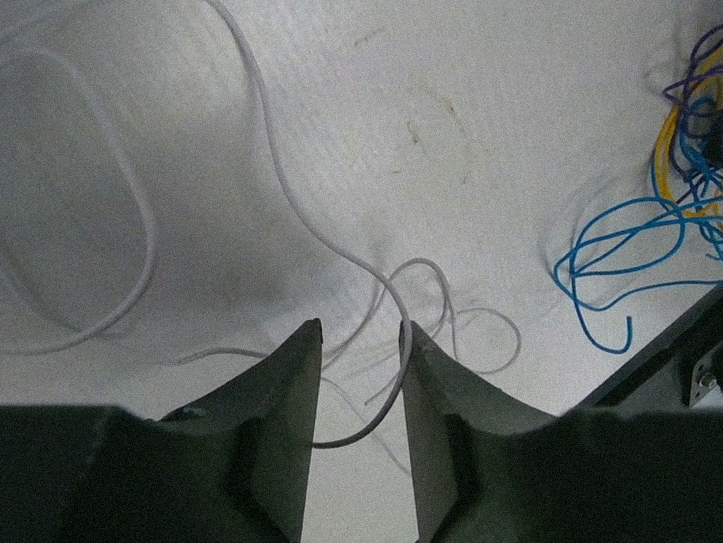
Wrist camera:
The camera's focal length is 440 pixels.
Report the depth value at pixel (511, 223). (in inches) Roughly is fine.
8
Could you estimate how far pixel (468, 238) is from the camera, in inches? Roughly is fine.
7
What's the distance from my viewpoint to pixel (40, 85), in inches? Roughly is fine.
4
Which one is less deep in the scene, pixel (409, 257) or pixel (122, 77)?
pixel (122, 77)
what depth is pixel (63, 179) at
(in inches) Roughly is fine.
4
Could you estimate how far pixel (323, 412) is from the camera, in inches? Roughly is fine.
7
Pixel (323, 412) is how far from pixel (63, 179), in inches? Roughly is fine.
5
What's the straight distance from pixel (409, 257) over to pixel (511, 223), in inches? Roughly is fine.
2
